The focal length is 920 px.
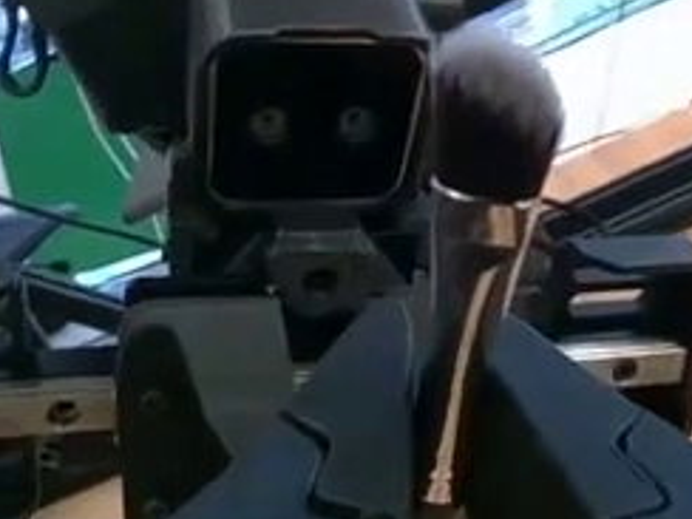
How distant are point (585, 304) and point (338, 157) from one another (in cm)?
6.5

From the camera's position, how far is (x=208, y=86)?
18.3 centimetres

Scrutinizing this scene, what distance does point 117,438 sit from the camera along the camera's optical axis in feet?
0.58

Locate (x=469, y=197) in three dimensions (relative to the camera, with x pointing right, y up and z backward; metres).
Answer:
(0.011, 0.006, -0.081)

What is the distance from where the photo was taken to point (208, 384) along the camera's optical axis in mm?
163

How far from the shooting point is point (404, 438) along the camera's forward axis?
0.07 m

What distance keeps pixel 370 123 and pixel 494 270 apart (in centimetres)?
11.4

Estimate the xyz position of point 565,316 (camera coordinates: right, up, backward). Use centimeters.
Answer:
(5.0, -1.3, -21.2)

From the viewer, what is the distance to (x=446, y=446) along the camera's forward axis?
0.09m

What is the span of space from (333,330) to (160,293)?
3.7 centimetres

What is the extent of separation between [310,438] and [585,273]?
146 millimetres

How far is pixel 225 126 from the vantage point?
0.19 meters

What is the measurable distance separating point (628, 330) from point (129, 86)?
0.14m

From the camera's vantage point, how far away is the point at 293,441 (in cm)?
7.2

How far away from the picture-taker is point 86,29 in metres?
0.23

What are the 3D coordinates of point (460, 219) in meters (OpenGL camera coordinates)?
(0.010, 0.004, -0.082)

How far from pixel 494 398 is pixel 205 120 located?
0.12 metres

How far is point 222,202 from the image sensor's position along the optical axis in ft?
0.66
